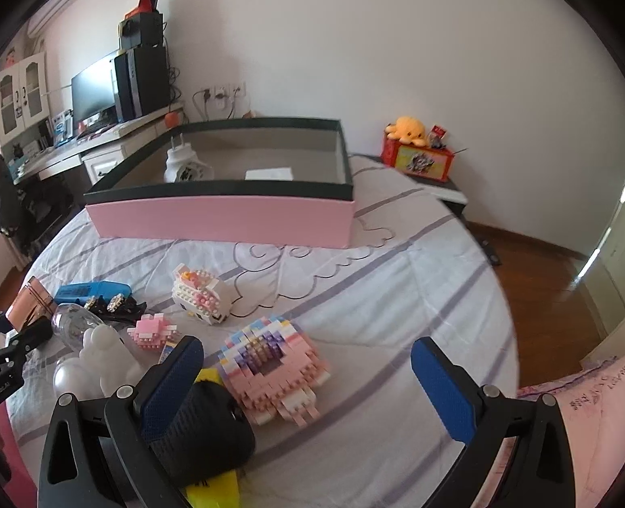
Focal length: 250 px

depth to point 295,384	10.4 centimeters.
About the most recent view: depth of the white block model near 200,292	13.9 centimeters.
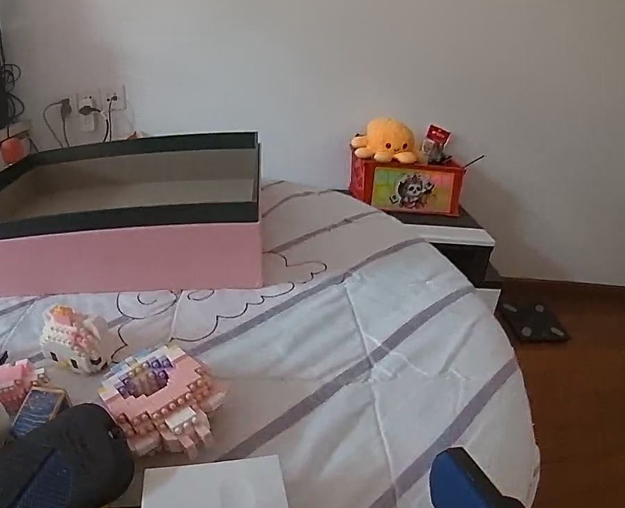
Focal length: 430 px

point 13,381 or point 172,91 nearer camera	Point 13,381.
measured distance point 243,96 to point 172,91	22.6 centimeters.
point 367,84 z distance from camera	131.6 centimeters.
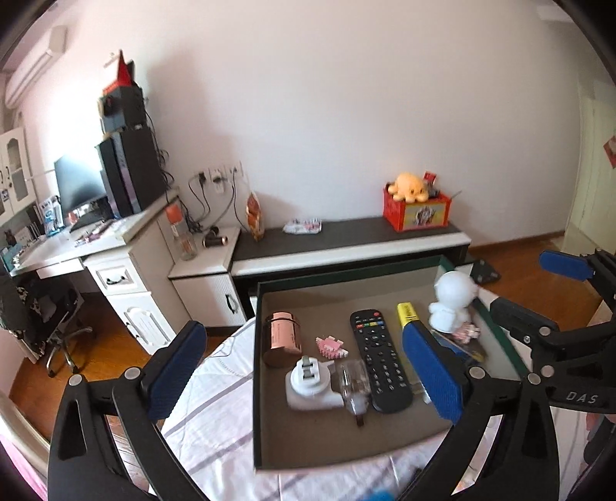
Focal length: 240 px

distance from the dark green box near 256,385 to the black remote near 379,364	13.2 centimeters.
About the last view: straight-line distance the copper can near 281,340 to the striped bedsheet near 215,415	12.0 centimeters.
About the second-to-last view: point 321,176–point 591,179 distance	114.7 centimeters.
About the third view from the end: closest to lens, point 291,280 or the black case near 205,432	The black case near 205,432.
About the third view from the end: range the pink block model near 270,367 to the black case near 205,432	4.7 centimeters.
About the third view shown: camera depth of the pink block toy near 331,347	25.6 centimeters.
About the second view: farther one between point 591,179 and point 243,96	Point 591,179.
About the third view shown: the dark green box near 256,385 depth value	19.6 centimeters.
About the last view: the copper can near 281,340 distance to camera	24.5 centimeters.
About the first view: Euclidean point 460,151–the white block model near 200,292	151.1 centimeters.
